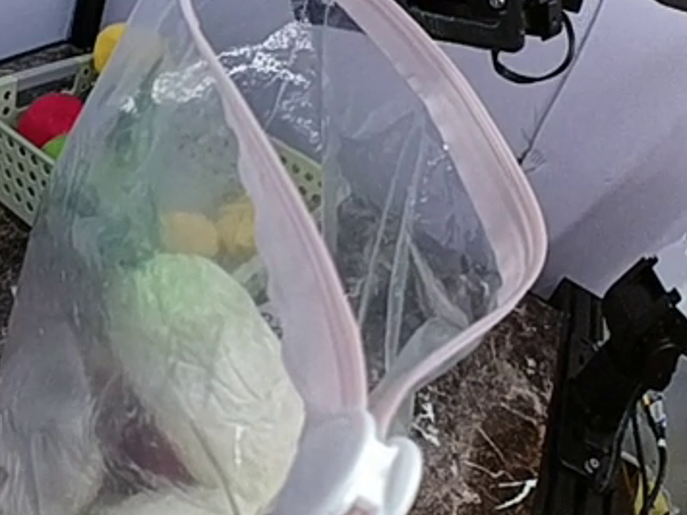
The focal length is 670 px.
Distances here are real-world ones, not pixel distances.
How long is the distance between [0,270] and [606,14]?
636mm

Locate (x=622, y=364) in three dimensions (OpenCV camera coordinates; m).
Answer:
(0.248, 0.097, 0.552)

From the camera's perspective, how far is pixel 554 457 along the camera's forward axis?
1.776ft

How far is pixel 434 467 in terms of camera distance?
0.49 m

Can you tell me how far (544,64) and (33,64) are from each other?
1.957 ft

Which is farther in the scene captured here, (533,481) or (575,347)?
(575,347)

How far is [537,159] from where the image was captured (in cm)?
74.8

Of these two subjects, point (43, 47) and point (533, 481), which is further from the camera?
point (43, 47)

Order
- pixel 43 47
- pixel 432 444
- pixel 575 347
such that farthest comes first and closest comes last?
pixel 43 47 → pixel 575 347 → pixel 432 444

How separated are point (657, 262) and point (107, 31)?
54.6cm

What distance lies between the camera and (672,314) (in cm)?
50.6

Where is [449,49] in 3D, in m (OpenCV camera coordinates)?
(0.125, -0.232, 0.724)

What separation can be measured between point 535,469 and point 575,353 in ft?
0.60

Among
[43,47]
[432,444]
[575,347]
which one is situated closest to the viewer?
[432,444]

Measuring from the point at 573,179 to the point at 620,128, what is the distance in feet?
0.27

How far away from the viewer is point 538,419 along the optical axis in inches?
22.76

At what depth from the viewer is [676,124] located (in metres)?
0.67

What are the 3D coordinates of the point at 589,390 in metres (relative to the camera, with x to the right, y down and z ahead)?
(0.229, 0.124, 0.584)

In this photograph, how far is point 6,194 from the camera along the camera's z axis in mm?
502

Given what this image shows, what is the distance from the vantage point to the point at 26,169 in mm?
475

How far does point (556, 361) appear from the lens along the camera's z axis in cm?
65.6

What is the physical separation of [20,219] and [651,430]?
618mm
